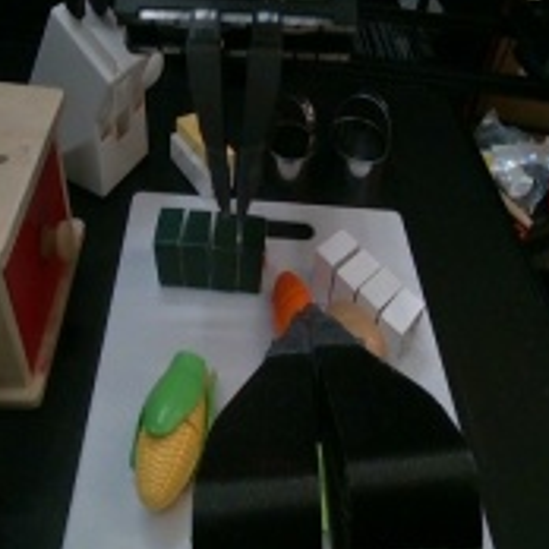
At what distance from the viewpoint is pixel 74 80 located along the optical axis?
0.399m

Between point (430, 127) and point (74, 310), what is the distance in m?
0.427

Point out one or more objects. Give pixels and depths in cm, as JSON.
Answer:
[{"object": "corn", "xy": [175, 430], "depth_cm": 30.0}]

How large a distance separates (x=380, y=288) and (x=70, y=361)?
230 mm

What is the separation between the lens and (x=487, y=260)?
1.537 ft

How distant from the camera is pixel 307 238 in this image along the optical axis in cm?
45.8

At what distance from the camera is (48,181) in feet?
1.152

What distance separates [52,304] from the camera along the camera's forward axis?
374mm

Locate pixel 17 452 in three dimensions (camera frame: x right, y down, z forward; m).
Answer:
(-0.164, 0.085, 0.324)

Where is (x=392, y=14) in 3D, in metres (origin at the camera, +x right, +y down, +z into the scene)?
(0.185, -0.305, 0.754)

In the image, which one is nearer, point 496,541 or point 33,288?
point 496,541

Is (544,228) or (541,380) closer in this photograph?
(541,380)

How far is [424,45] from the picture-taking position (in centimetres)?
75.0

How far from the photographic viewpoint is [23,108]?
1.126 feet

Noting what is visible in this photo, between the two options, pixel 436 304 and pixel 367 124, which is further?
pixel 367 124

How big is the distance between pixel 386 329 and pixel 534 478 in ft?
0.433

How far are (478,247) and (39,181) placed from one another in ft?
1.261

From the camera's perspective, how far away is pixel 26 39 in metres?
0.602
